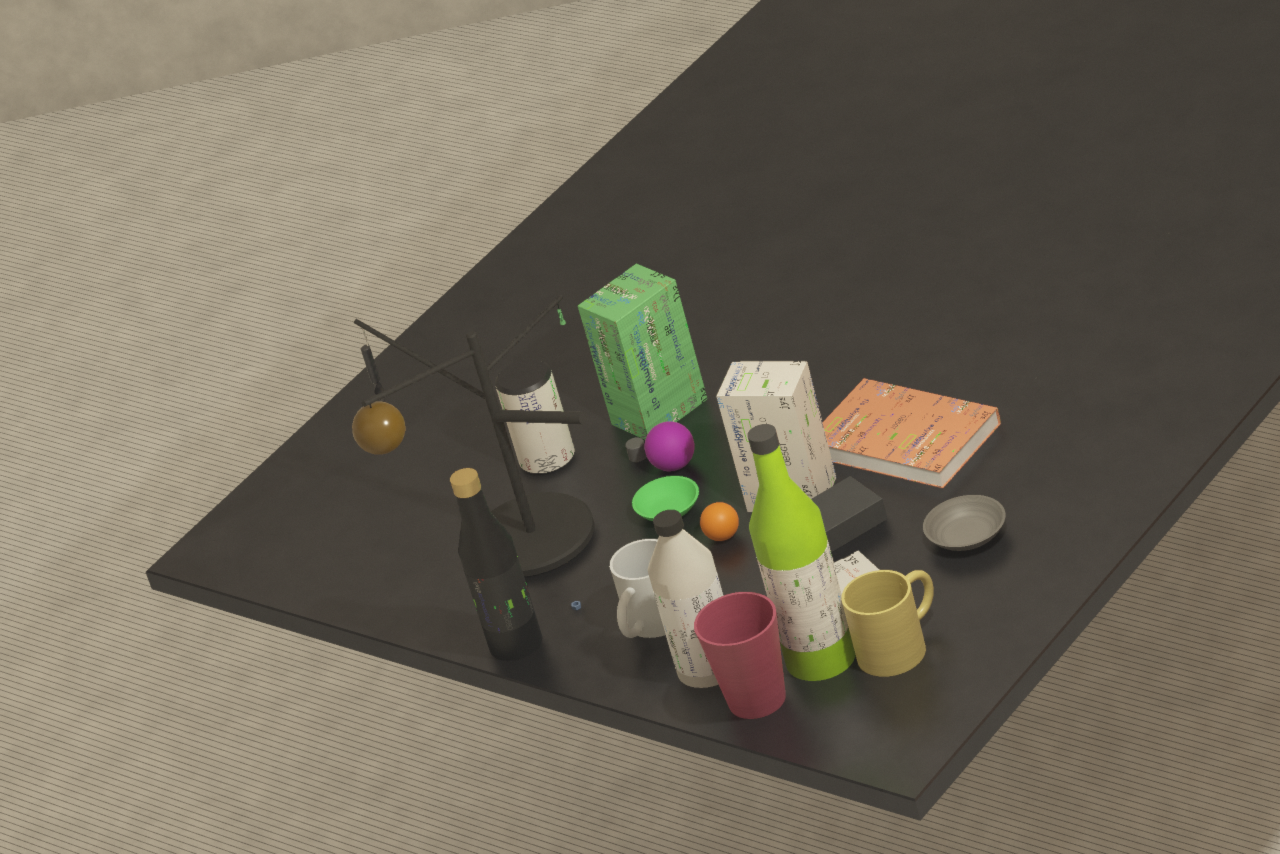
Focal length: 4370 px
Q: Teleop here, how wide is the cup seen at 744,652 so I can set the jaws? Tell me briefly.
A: Roughly 0.08 meters.
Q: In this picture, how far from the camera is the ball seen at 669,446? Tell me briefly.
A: About 4.94 meters.
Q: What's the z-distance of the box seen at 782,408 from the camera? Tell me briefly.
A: The depth is 4.77 meters.
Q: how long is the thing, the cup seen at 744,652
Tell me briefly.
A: I'd say 0.13 meters.
